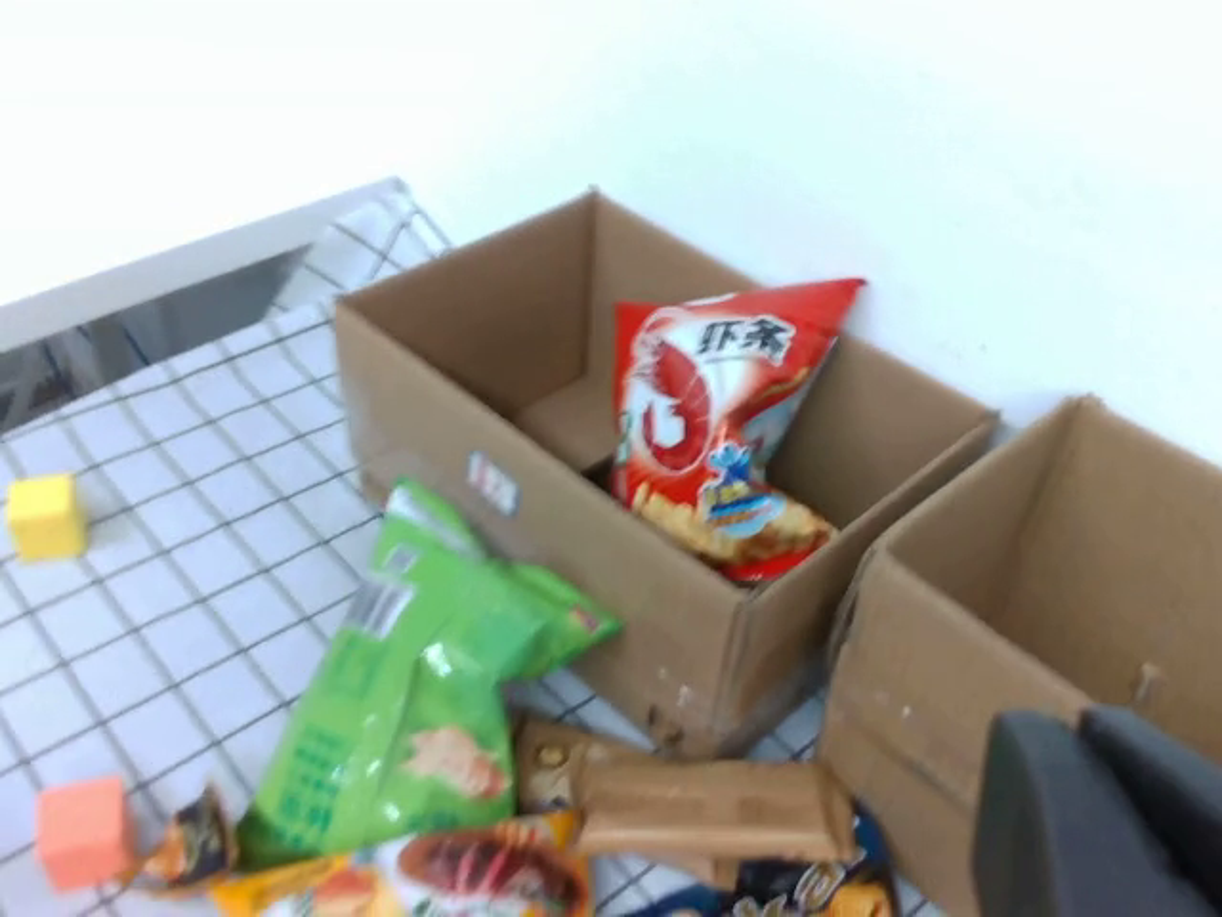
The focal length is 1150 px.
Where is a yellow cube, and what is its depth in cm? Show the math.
Pixel: (42, 518)
Endpoints: (47, 474), (47, 560)
Size in pixels = 560 - 474 = 86 px
Physical size: about 5.0 cm
Distance from the camera = focal length * physical size / size in pixels = 1150 * 5.0 / 86 = 66.9 cm
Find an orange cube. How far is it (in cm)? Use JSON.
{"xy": [83, 831], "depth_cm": 51.8}
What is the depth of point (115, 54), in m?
0.830
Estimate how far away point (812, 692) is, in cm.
63.9
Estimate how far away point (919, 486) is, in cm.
57.9
